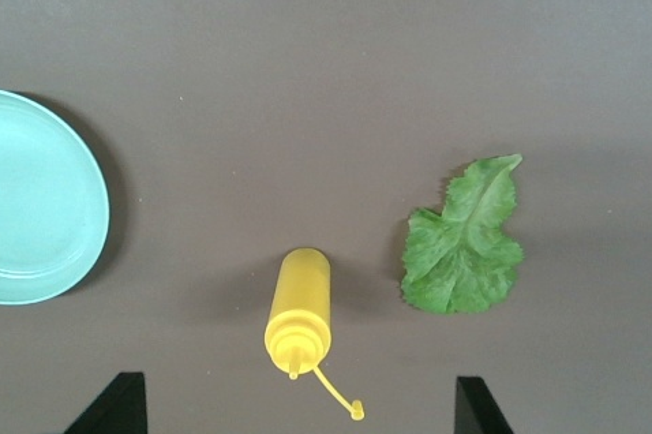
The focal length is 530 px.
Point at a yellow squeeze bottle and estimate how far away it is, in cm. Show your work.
Pixel: (299, 326)
Edge pixels: (266, 349), (331, 333)
Size in the image = sqrt((331 - 266)^2 + (349 - 333)^2) = 67 px
Physical size: about 4.7 cm
Distance from the camera = focal length * physical size / size in the image = 530 * 4.7 / 67 = 37.2 cm
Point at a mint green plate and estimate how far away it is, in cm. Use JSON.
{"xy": [4, 204], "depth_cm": 48.1}
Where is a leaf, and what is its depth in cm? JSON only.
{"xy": [460, 258], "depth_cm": 50.2}
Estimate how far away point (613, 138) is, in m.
0.483
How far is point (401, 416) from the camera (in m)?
0.558
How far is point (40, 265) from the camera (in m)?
0.495
